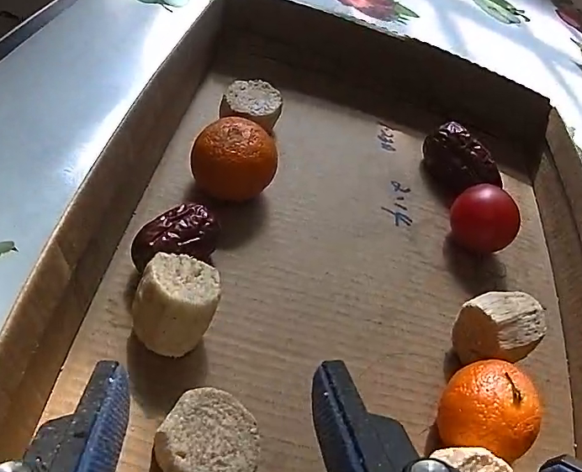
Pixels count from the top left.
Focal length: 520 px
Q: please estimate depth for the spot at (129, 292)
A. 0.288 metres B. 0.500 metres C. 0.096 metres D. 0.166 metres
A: D. 0.166 metres
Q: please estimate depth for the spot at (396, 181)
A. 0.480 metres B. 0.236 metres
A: B. 0.236 metres
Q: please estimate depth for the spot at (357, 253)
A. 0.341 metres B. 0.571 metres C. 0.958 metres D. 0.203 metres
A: D. 0.203 metres
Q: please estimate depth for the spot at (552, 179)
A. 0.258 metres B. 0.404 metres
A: A. 0.258 metres
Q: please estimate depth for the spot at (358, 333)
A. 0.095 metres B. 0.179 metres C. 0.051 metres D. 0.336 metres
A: B. 0.179 metres
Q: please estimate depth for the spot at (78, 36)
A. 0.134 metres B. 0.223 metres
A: B. 0.223 metres
